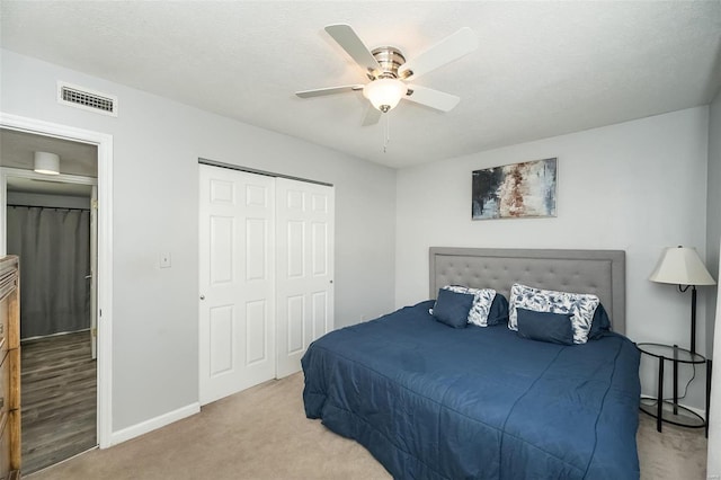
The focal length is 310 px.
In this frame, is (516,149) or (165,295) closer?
(165,295)

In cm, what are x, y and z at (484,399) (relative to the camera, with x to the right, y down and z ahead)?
(64, 82, 160)

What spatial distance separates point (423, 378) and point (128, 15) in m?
2.42

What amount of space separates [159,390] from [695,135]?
459 cm

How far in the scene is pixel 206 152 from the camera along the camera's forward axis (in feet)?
8.64

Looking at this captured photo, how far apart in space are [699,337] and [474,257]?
1840mm

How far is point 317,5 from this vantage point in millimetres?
1416

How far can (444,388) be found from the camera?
174cm

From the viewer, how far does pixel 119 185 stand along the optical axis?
2.18 metres

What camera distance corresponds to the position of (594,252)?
2830 mm

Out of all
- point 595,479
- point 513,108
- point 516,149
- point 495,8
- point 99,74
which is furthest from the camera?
point 516,149

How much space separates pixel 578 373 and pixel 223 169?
3053 millimetres

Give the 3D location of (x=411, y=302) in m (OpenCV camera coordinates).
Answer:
(0.70, 0.85, 4.27)

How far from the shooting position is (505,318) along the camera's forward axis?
10.0ft

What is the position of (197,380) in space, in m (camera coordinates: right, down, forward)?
(-1.34, 1.16, 2.58)

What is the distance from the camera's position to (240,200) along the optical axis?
114 inches

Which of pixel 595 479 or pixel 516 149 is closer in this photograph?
pixel 595 479

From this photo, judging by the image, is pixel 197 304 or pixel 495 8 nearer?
pixel 495 8

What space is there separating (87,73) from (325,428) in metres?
2.92

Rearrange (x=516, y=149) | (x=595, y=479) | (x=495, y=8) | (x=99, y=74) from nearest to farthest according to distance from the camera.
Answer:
(x=595, y=479) → (x=495, y=8) → (x=99, y=74) → (x=516, y=149)

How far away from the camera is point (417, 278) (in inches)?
166

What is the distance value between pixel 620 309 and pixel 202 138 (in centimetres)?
385

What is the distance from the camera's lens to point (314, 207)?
348cm
